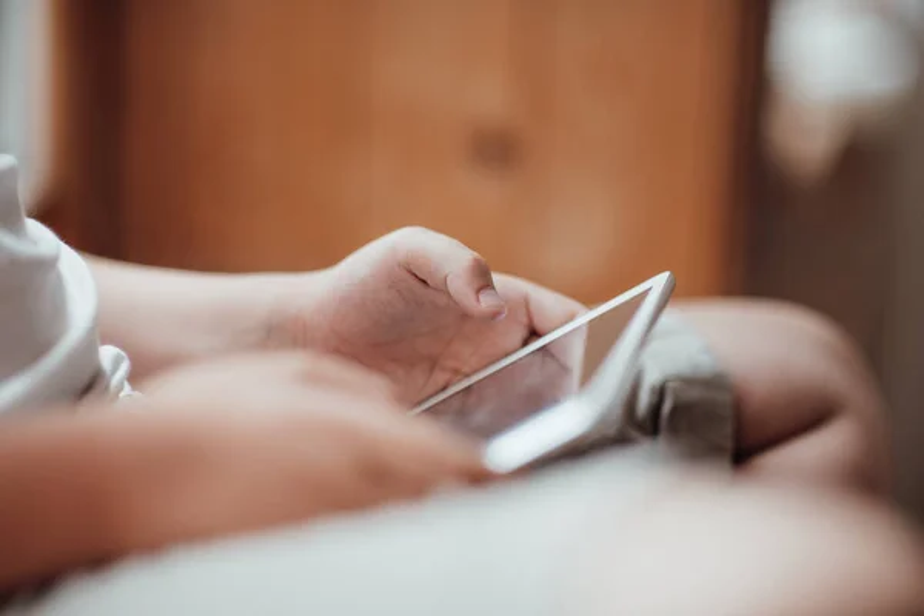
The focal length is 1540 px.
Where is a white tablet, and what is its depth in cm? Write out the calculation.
Position in the image: (558, 384)
Edges: (478, 436), (672, 288)
Apparent span = sqrt((672 - 478)^2 + (436 - 288)^2) = 244 px
Real span: about 12.5 cm
Distance from the camera = focal length * real span / apparent span = 1540 * 12.5 / 244 = 78.9 cm
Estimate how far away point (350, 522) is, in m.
0.653
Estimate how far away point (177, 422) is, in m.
0.664
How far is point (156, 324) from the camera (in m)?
0.944
